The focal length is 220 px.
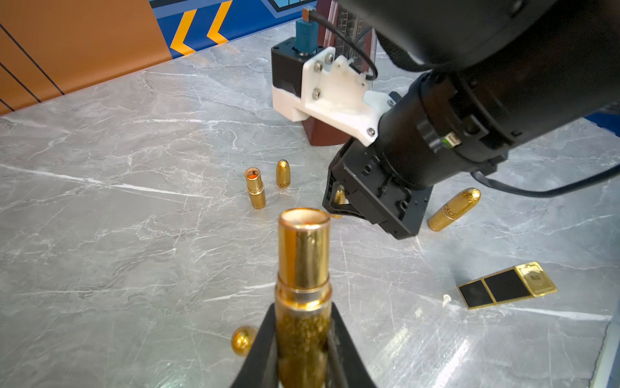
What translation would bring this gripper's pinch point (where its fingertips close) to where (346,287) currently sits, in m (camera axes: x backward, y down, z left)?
(-0.137, 0.048, -0.046)

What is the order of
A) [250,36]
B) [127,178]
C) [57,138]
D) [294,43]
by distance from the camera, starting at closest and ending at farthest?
[294,43]
[127,178]
[57,138]
[250,36]

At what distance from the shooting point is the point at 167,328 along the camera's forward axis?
206mm

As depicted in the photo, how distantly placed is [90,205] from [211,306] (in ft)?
0.65

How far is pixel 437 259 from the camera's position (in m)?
0.25

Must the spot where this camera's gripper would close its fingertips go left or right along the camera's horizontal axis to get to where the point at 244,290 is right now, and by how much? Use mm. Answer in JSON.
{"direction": "left", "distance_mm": 61}

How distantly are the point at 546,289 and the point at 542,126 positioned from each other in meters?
0.15

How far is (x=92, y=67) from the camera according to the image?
15.82 inches

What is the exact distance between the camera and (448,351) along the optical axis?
0.21 m

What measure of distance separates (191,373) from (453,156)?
0.26 meters

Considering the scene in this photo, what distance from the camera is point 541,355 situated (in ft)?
0.69

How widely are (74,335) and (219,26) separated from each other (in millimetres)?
560

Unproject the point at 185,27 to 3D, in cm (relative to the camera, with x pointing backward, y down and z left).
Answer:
(-45.8, -31.9, 24.7)

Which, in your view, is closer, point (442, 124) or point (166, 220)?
point (442, 124)

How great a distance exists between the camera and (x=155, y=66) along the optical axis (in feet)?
1.41

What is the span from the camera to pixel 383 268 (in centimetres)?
24.5

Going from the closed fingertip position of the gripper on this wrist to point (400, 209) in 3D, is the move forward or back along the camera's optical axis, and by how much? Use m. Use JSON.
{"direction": "forward", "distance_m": 0.043}

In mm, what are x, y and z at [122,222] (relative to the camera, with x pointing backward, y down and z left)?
(-258, 37, 214)

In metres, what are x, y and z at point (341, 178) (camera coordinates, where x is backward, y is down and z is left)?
(-0.138, -0.006, -0.024)

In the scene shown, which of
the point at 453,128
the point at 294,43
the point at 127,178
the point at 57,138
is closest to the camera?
the point at 453,128

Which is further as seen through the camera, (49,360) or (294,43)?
(49,360)

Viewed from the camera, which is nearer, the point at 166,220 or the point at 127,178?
the point at 166,220

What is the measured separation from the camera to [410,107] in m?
0.12

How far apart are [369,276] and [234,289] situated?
5.73 inches

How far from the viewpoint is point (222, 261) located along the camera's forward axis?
24.0 centimetres

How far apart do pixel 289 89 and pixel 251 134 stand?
0.646 feet

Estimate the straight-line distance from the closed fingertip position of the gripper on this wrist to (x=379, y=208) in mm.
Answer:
73
